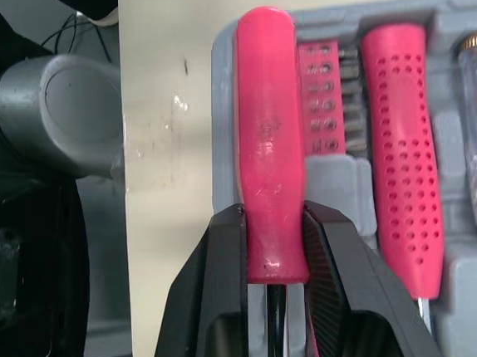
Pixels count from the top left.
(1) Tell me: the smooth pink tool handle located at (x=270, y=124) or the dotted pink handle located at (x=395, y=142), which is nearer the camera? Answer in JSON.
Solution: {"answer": "smooth pink tool handle"}
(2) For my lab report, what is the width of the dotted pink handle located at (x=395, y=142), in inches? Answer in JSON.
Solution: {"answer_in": 0.9}
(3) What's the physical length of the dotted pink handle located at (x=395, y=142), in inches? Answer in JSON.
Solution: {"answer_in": 4.1}
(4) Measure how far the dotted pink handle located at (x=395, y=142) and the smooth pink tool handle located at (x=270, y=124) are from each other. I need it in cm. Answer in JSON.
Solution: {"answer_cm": 5.5}
